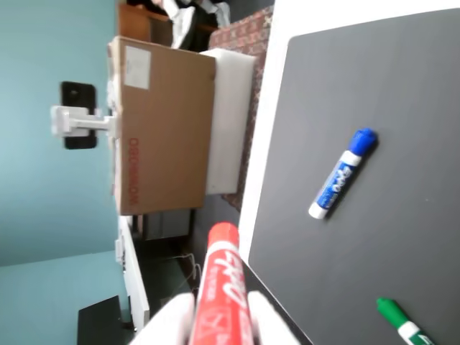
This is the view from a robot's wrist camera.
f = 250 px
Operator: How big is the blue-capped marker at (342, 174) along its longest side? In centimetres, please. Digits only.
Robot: 12.5
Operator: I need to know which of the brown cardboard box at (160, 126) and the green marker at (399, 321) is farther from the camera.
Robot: brown cardboard box
